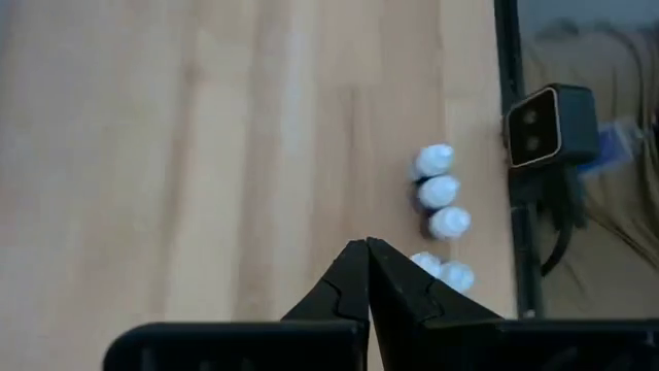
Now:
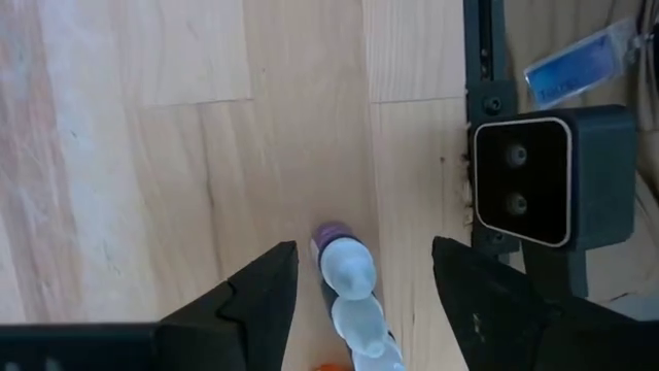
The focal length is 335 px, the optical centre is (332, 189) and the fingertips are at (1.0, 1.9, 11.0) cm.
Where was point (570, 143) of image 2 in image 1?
[556, 98]
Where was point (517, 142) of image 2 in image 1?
[531, 109]
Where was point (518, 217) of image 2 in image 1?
[533, 151]
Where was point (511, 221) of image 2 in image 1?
[529, 155]
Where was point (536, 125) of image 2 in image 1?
[540, 95]
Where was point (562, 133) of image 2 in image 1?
[552, 95]
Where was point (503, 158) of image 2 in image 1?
[524, 119]
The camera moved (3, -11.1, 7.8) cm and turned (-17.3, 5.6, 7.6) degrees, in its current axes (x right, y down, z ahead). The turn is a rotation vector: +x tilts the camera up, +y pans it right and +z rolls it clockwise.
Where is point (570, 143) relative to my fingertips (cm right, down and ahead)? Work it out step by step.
Same point in image 1: (556, 98)
Lens distortion: small
Without the rotation = (556, 98) rotated by (17.3, -5.6, -7.6) degrees = (519, -46)
Shift in y = -46 - 143 = -189 px
Pixels from centre = -46 - 189 = -235 px
Depth = (focal length · move down - pixels from centre · move ahead) / shift = (335 · (-11.1) - (-235) · 7.8) / (-189) = (-3718.5 - (-1833)) / (-189) = -1885.5 / (-189) = 10.0 cm
Right of the camera = (x - centre x) · depth / focal length = (570 - 332) · 10.0 / 335 = 7.1 cm
Down from the camera = (y - centre y) · depth / focal length = (143 - 189) · 10.0 / 335 = -1.4 cm
From the fingertips = (right, down, depth) - fingertips = (7.1, -1.4, 10.0) - (1.0, 1.9, 11.0) = (6.1, -3.3, -1.0) cm
Between the fingers? no
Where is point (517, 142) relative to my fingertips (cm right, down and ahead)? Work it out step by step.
Same point in image 1: (531, 109)
Lens distortion: small
Without the rotation = (531, 109) rotated by (17.3, -5.6, -7.6) degrees = (493, -29)
Shift in y = -29 - 142 = -171 px
Pixels from centre = -29 - 189 = -218 px
Depth = (focal length · move down - pixels from centre · move ahead) / shift = (335 · (-11.1) - (-218) · 7.8) / (-171) = (-3718.5 - (-1700.4)) / (-171) = -2018.1 / (-171) = 11.8 cm
Right of the camera = (x - centre x) · depth / focal length = (517 - 332) · 11.8 / 335 = 6.5 cm
Down from the camera = (y - centre y) · depth / focal length = (142 - 189) · 11.8 / 335 = -1.7 cm
From the fingertips = (right, down, depth) - fingertips = (6.5, -1.7, 11.8) - (1.0, 1.9, 11.0) = (5.5, -3.6, 0.8) cm
Between the fingers? no
